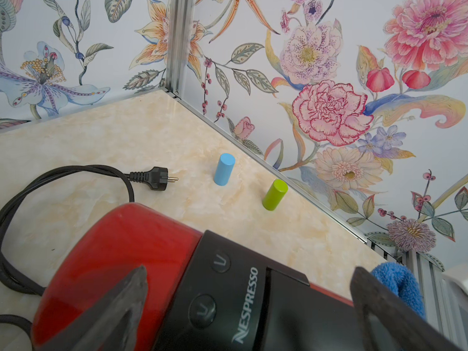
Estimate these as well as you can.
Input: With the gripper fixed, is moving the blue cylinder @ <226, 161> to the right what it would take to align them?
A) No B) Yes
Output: B
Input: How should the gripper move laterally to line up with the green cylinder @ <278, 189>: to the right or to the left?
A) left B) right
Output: B
